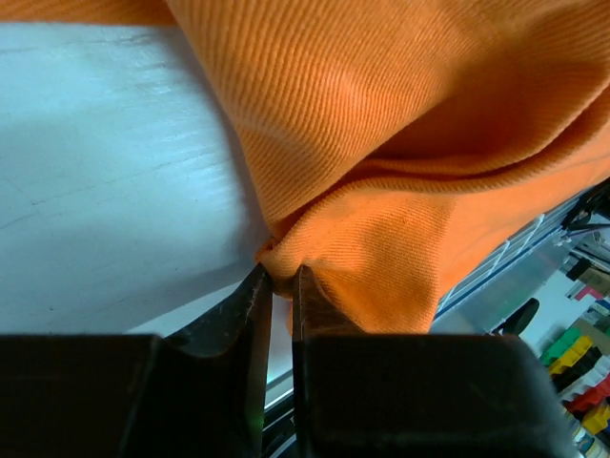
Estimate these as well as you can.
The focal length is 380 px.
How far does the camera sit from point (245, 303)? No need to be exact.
10 centimetres
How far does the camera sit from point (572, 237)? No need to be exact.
69 centimetres
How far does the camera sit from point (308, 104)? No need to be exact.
8 centimetres
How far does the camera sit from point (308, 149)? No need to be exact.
9 centimetres
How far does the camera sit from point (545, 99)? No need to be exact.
11 centimetres
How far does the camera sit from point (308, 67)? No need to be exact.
7 centimetres
